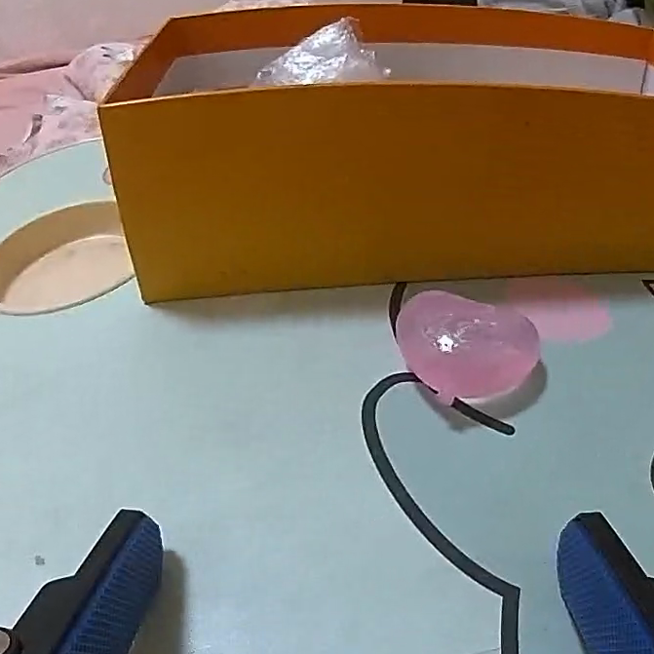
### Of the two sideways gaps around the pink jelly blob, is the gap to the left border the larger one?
yes

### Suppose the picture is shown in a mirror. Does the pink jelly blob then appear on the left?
yes

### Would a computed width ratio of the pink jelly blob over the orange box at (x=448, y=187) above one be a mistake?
yes

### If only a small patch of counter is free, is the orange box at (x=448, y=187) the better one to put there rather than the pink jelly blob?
no

